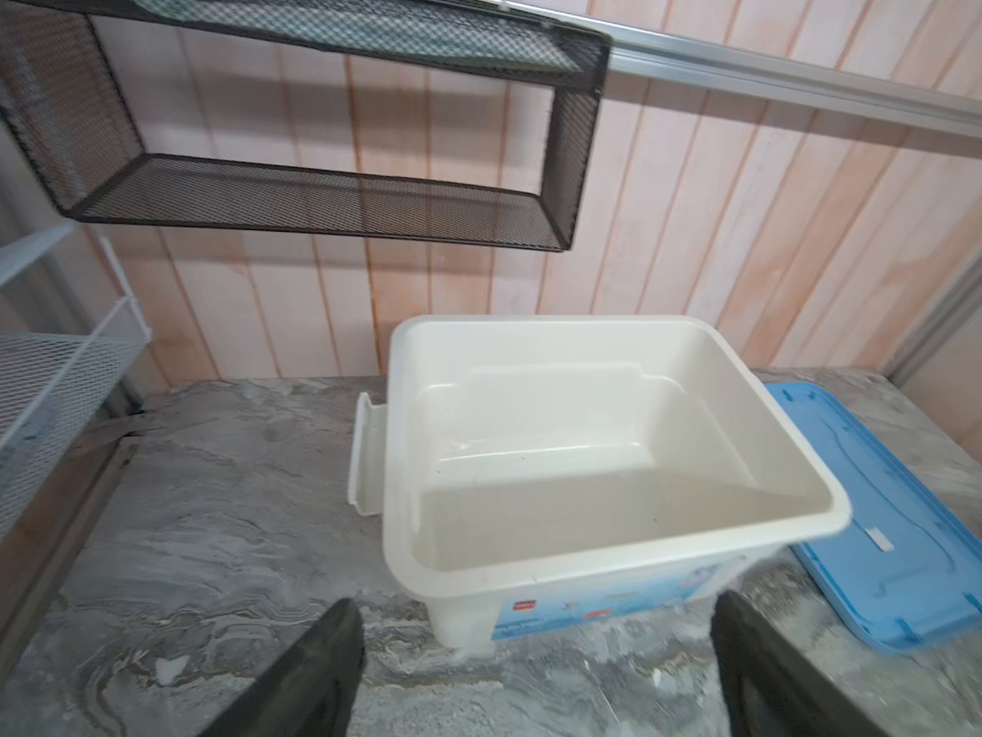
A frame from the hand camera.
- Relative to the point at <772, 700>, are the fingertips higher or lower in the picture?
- The fingertips are higher in the picture.
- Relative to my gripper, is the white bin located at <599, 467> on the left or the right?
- From what I can see, right.
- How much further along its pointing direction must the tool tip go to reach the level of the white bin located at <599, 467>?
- The white bin located at <599, 467>: 13.5in.
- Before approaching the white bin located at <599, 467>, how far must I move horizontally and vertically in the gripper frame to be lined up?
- You'd move 3.2in right and 8.9in down.
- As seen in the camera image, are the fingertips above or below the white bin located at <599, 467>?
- In the camera image, the fingertips are below the white bin located at <599, 467>.
